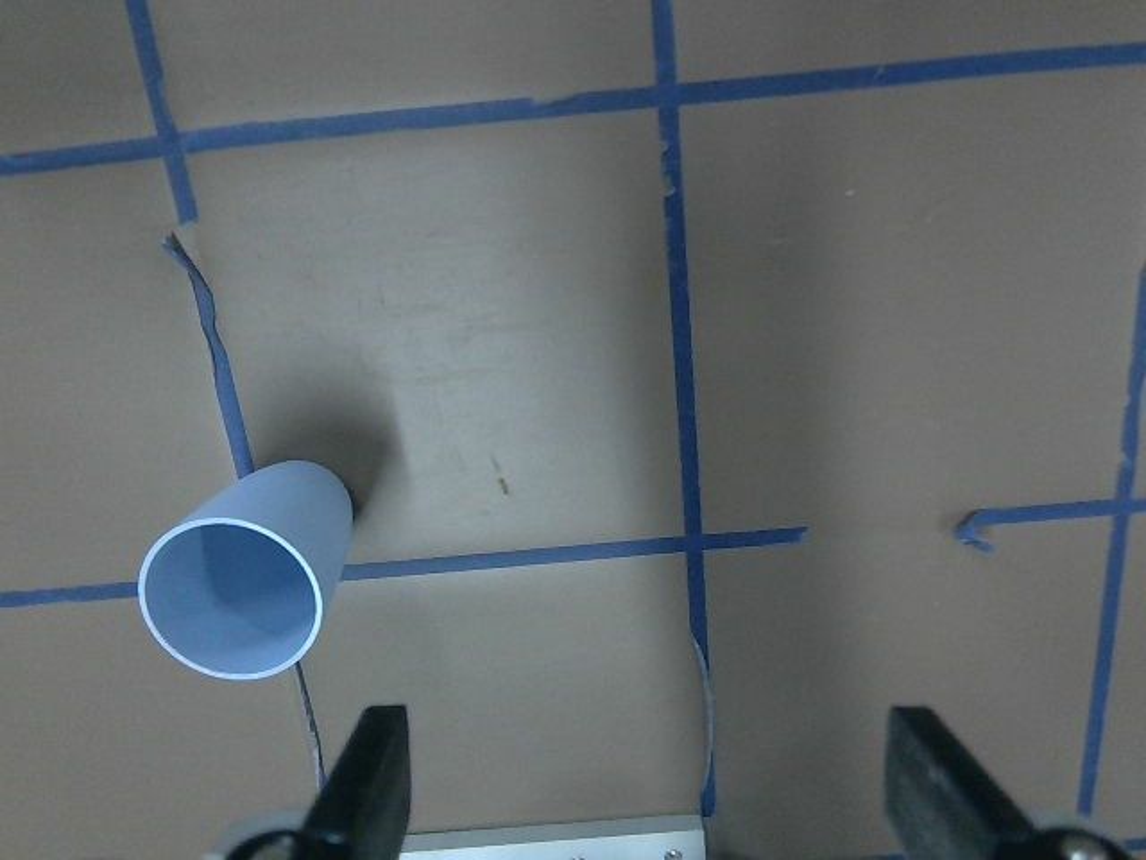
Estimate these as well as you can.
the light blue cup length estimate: 4.4 inches.
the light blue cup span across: 3.1 inches.
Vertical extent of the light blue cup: 4.1 inches.
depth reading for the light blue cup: 16.6 inches.
